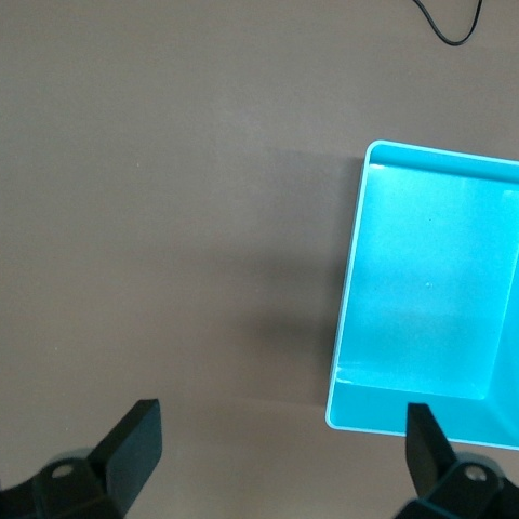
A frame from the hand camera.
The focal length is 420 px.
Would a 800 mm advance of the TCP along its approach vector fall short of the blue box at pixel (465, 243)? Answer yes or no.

No

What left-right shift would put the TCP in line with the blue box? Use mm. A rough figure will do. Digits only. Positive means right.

208

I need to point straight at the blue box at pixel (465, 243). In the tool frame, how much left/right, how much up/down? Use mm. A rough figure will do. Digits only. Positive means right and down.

208, -38

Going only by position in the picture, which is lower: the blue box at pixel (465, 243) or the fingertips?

The fingertips

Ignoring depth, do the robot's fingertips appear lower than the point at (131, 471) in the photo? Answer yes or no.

No

